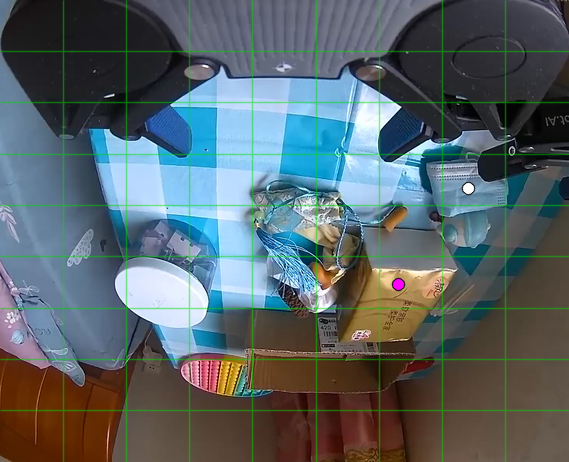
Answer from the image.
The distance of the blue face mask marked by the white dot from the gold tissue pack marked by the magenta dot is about 111 millimetres.
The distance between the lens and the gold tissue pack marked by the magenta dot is 254 millimetres.
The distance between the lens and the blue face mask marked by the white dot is 222 millimetres.
